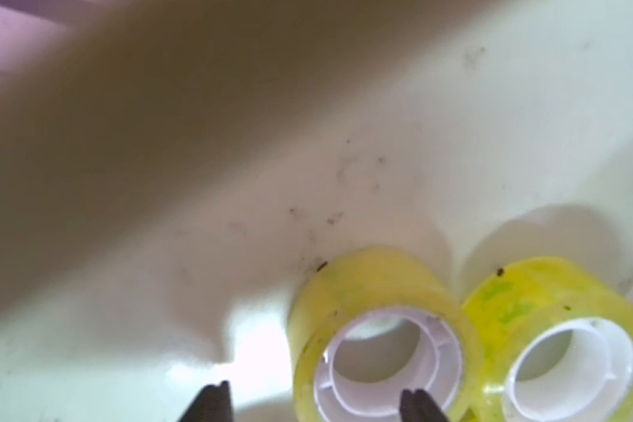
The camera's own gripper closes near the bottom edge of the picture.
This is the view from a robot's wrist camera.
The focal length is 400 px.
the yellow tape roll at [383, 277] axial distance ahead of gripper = 1.1 cm
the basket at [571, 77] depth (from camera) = 9.5 cm
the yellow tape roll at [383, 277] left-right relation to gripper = right
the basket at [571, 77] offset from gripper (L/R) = right 6.0 cm
